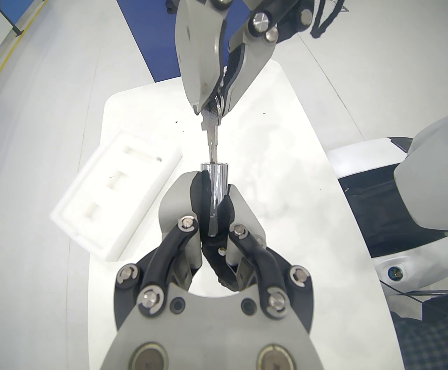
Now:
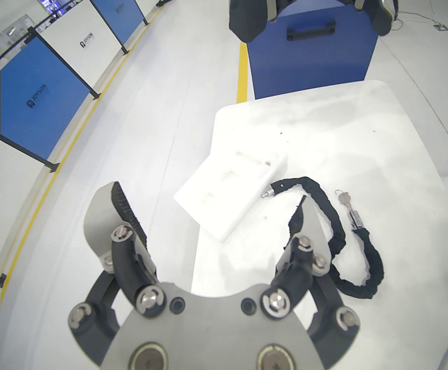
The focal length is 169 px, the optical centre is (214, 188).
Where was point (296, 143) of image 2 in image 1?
[191, 133]
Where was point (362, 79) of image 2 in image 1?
hidden
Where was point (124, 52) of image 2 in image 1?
[16, 32]
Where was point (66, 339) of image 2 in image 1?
out of view
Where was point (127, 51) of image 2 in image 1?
[21, 31]
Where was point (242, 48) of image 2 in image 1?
hidden
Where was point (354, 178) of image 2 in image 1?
[246, 165]
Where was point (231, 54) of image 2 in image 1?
hidden
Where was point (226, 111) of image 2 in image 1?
[116, 99]
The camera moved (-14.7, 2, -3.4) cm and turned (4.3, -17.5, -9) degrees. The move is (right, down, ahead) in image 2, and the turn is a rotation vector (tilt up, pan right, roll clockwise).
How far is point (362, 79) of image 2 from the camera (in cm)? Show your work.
Match in image 1: hidden, so can't triangulate
Depth ~ 56.4 cm
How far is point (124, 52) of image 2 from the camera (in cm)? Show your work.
Match in image 1: (16, 32)
Lens distortion: too large to triangulate
Depth ~ 332.7 cm
